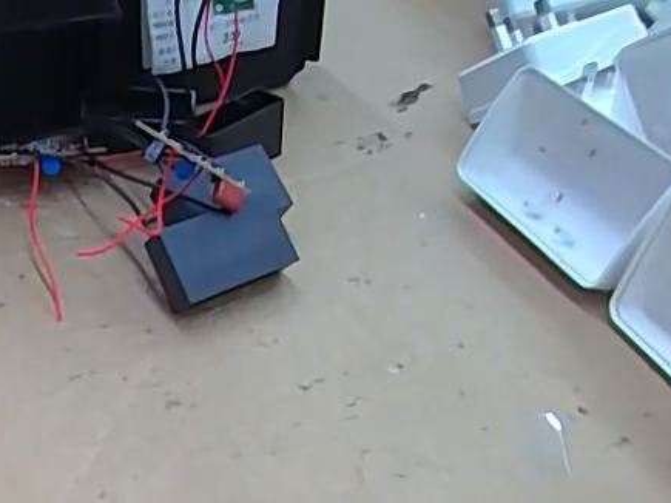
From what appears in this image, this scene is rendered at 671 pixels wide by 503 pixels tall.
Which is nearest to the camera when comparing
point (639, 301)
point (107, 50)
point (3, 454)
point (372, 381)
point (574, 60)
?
point (3, 454)

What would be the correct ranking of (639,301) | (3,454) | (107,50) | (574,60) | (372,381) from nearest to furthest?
(3,454) < (372,381) < (639,301) < (107,50) < (574,60)

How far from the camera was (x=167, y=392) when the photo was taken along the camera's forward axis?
281 mm

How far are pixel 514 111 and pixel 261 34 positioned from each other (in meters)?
0.13

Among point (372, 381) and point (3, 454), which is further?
point (372, 381)

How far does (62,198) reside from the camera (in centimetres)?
36.1

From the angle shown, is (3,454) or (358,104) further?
(358,104)

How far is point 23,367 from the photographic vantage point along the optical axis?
286 millimetres

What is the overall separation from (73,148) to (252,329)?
117mm

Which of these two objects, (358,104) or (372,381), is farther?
(358,104)

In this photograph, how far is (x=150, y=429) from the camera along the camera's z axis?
0.27 m

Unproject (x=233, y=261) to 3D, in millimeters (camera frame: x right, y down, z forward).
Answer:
(-36, 4, 309)

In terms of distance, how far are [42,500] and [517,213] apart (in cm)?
22.3

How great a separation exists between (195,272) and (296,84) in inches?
7.23

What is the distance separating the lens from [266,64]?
438 mm

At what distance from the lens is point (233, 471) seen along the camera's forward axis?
0.26m

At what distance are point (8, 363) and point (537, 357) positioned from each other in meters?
0.18

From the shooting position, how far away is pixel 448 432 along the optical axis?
281mm

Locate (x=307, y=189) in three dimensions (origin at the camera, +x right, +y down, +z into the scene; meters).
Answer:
(-0.012, -0.028, 0.386)

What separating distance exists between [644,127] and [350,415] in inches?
7.00

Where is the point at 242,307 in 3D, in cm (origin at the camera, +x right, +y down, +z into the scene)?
(-3.4, 2.1, 32.0)

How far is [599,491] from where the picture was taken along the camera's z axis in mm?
268

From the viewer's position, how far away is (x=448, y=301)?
330 millimetres
